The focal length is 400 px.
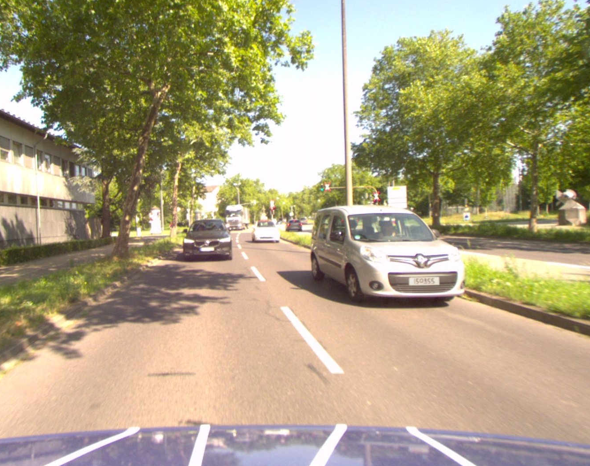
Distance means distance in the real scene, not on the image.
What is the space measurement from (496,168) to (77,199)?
34.0m

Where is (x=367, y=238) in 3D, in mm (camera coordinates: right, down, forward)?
(1591, 133, 10091)

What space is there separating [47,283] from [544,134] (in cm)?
2596

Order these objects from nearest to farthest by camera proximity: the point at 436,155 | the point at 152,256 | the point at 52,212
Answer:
the point at 152,256
the point at 52,212
the point at 436,155

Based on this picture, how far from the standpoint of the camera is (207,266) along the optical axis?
14070 mm

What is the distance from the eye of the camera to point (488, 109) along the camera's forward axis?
26239 millimetres

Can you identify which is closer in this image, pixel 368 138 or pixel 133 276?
pixel 133 276

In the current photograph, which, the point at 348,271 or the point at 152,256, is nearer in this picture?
the point at 348,271

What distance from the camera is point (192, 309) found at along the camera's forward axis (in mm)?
7415

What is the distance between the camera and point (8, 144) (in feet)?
72.3

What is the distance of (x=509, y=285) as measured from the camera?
852 cm

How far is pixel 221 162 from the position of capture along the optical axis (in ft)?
129

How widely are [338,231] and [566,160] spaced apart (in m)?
25.8

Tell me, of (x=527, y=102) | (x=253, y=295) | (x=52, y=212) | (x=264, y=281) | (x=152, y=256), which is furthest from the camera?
(x=52, y=212)

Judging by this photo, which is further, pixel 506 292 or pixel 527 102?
pixel 527 102

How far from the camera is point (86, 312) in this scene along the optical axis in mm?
6894

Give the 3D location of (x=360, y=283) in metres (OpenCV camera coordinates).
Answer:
(1.13, 0.92, 7.96)

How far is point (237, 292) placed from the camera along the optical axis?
919 cm

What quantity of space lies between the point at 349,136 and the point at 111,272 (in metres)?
10.7

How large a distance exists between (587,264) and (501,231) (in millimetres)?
17100

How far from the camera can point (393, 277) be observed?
313 inches

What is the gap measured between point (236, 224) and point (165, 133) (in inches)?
1726

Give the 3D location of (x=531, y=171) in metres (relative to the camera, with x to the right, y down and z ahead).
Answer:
(15.69, -4.32, 32.08)
